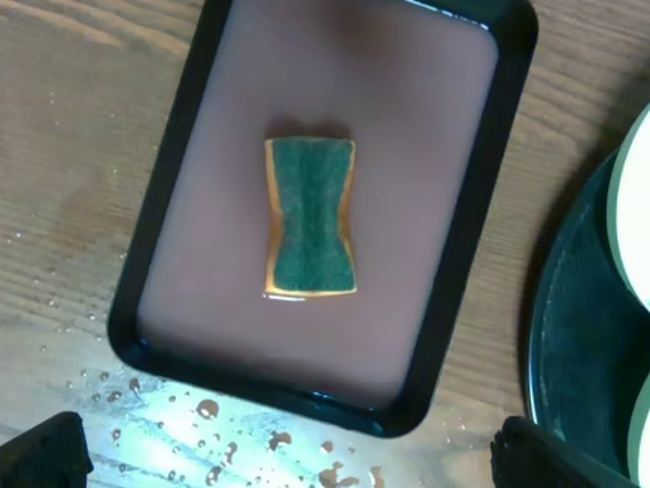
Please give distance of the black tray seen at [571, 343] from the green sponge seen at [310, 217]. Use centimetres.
20cm
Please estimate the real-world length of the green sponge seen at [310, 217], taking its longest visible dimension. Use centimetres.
9cm
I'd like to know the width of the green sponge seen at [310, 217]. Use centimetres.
5cm
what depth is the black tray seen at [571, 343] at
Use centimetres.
32cm
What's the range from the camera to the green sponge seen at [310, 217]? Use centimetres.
28cm
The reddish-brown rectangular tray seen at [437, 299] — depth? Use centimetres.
31cm
